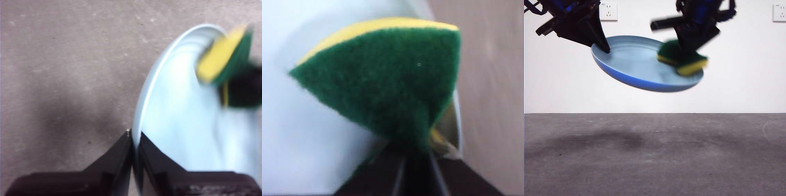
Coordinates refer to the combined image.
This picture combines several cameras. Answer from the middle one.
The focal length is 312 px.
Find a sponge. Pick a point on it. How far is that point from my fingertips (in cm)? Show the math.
Where the fingertips would meet: at (416, 136), depth ~ 13.4 cm
Sponge: at (387, 77), depth ~ 11.5 cm
Ahead = object depth - fingertip depth = 11.5 - 13.4 = -1.9 cm
Right of the fingertips ~ -1.1 cm
Down from the fingertips ~ -2.5 cm
Straight-line distance = sqrt(ahead**2 + right**2 + down**2) = sqrt((-1.9)**2 + (-1.1)**2 + (-2.5)**2) = 3.3 cm
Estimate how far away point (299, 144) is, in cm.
20.1
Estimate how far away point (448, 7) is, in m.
0.414
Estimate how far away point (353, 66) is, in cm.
11.5
